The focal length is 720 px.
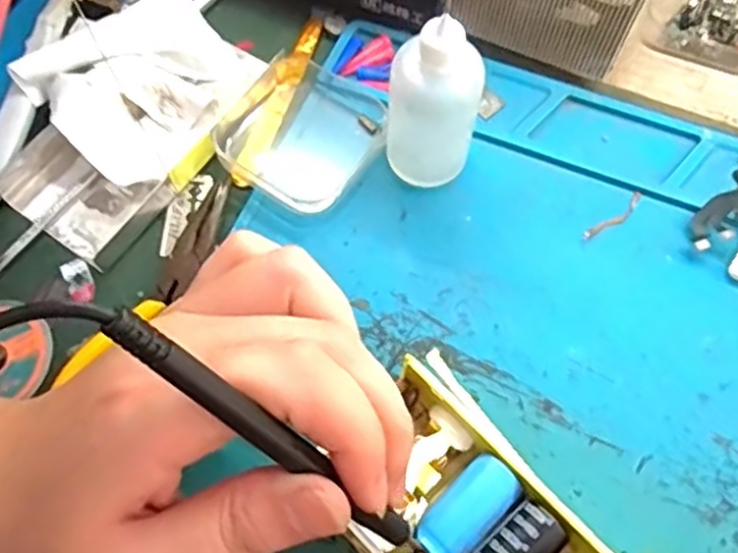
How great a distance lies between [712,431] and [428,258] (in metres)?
0.12

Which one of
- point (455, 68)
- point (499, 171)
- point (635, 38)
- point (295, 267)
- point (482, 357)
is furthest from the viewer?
point (635, 38)

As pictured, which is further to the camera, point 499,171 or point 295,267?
point 499,171

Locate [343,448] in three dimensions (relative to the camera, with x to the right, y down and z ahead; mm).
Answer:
(-6, 42, 178)

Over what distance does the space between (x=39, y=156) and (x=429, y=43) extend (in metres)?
0.18

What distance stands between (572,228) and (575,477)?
0.10 metres

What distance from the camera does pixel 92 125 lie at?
0.31 metres

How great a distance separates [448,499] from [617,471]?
0.07 m

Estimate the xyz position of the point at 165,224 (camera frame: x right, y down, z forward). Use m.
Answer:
(-0.087, -0.023, 0.302)

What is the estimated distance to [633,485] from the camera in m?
0.26

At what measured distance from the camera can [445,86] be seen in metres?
0.26

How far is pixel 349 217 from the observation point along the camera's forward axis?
0.30 meters

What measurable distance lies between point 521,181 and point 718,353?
101 millimetres

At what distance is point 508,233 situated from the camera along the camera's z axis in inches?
11.82

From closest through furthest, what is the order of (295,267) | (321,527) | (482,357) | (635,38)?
(321,527), (295,267), (482,357), (635,38)

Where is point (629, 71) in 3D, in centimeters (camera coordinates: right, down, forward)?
(12.4, -9.8, 33.9)

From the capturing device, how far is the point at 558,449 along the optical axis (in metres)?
0.27

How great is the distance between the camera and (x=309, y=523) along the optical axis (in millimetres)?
181

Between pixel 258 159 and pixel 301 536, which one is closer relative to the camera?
pixel 301 536

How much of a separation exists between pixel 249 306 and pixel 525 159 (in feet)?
0.53

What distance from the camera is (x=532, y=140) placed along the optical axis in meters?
0.32

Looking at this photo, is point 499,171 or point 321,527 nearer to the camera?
point 321,527

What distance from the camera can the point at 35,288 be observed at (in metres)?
0.29
